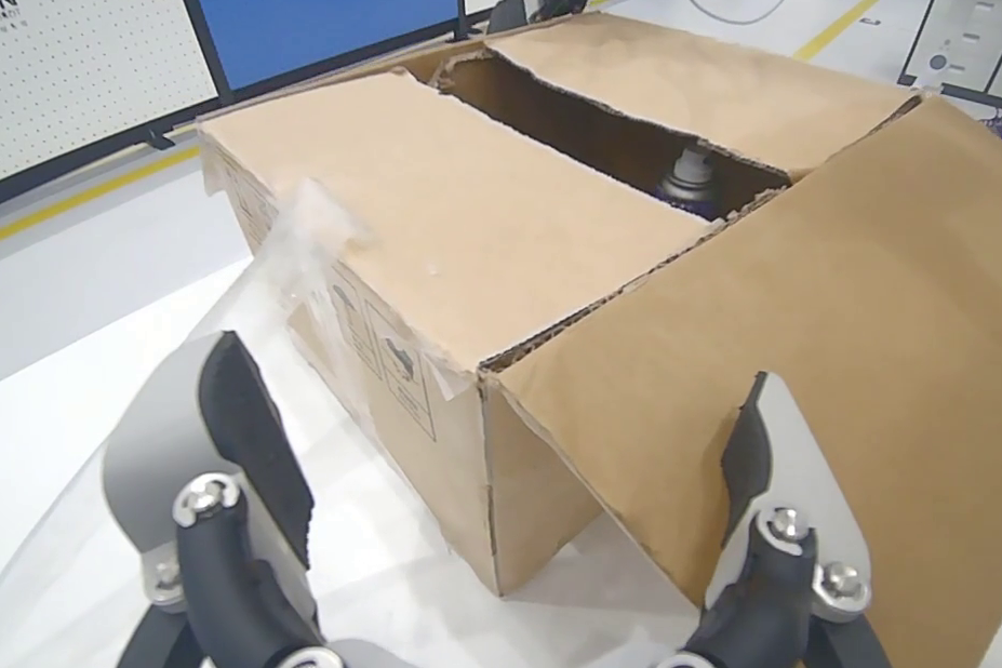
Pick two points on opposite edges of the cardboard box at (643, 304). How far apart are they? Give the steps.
Actual size ~ 29.0 cm
Edge pixels: (573, 535), (723, 43)
Size in the image = sqrt((723 - 573)**2 + (535 - 43)**2) = 514 px
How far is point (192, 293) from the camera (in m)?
0.42
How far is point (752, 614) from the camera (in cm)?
7.0
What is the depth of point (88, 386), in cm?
35.4
